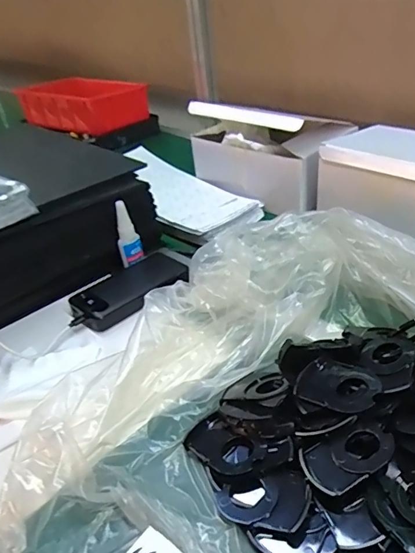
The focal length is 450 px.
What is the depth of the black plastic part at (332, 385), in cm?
43.2
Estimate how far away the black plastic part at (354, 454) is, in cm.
38.6
